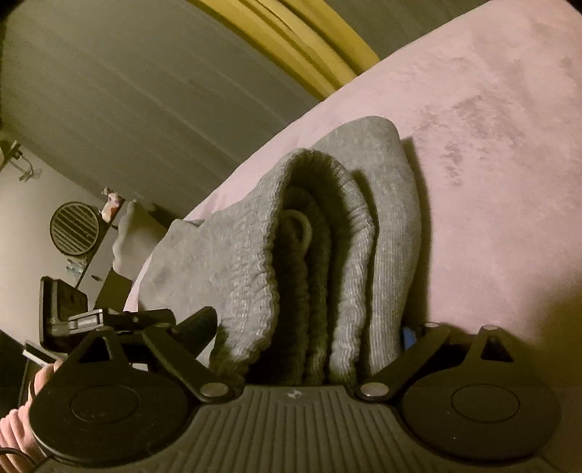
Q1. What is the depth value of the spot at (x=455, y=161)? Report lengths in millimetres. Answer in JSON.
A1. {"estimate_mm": 146}

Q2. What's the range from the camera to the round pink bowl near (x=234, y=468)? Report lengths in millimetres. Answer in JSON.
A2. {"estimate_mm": null}

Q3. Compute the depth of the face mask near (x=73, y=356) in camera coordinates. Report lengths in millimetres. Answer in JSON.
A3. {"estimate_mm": null}

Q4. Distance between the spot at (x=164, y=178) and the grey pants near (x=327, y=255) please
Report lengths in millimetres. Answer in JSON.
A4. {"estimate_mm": 1602}

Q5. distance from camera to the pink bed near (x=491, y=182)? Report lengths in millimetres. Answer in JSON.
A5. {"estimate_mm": 120}

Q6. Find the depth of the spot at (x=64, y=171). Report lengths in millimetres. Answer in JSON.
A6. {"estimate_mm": 1498}

